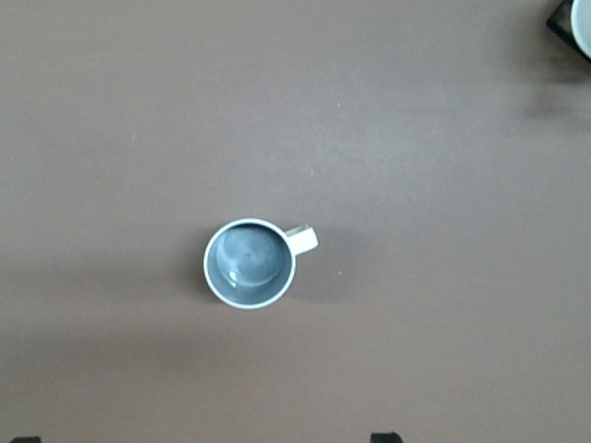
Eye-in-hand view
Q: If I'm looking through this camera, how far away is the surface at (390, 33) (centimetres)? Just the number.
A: 59.6
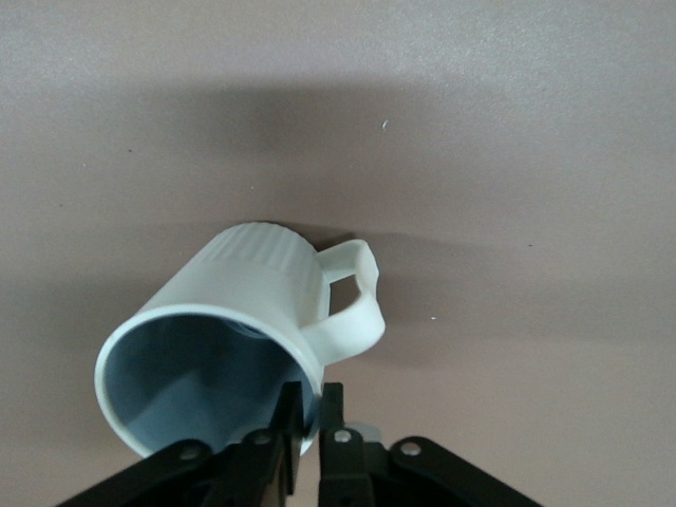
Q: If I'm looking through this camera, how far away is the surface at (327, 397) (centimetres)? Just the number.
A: 14.5
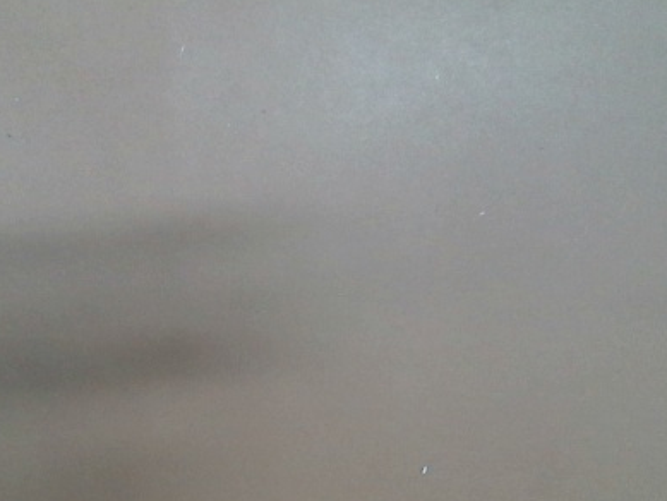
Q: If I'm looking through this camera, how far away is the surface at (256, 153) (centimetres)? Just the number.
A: 52.1
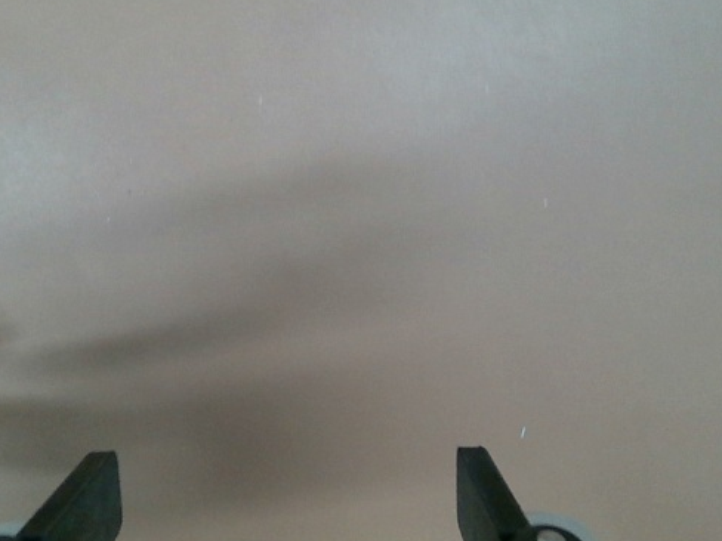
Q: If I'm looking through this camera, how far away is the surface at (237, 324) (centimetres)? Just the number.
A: 55.7
